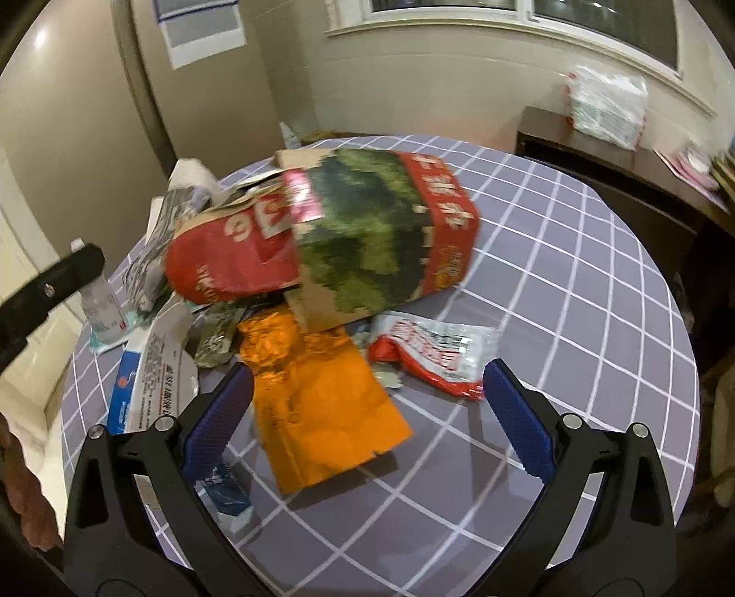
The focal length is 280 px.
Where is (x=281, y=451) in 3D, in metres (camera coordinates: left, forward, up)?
(0.036, 0.098, -0.069)

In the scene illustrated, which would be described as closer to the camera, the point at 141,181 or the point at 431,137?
the point at 431,137

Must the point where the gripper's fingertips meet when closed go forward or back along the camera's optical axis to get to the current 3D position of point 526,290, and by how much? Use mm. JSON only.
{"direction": "forward", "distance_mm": 31}

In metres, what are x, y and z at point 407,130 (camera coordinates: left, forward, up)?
(-0.165, 1.102, 0.668)

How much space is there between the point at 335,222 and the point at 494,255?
12.4 centimetres

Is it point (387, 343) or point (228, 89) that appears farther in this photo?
point (228, 89)

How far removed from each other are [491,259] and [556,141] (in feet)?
1.85

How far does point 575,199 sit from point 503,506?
0.27 m

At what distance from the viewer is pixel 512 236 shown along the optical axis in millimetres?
194

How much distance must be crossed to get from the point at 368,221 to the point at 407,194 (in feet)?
0.09

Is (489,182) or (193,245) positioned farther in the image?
(489,182)

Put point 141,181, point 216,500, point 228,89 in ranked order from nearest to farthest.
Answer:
point 216,500
point 141,181
point 228,89

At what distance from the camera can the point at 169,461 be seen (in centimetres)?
4.8

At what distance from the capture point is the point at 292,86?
3.885 feet

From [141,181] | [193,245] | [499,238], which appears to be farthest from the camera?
[141,181]

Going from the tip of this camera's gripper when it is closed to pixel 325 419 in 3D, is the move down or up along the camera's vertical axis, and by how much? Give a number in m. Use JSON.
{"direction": "down", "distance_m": 0.020}

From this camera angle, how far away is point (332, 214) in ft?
0.36

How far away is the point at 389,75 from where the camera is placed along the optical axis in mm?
941

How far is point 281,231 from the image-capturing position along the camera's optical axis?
0.14m

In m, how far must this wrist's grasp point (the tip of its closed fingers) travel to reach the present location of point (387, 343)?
0.01

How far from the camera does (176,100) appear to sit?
0.55 m

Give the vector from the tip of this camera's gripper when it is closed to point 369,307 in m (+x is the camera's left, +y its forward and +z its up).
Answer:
(0.001, 0.013, 0.024)

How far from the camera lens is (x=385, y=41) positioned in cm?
82.4

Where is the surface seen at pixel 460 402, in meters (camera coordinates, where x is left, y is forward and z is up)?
(-0.043, 0.122, -0.057)

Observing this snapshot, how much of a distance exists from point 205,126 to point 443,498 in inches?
39.09

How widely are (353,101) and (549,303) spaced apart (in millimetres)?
1302

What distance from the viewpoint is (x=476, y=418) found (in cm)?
11.5
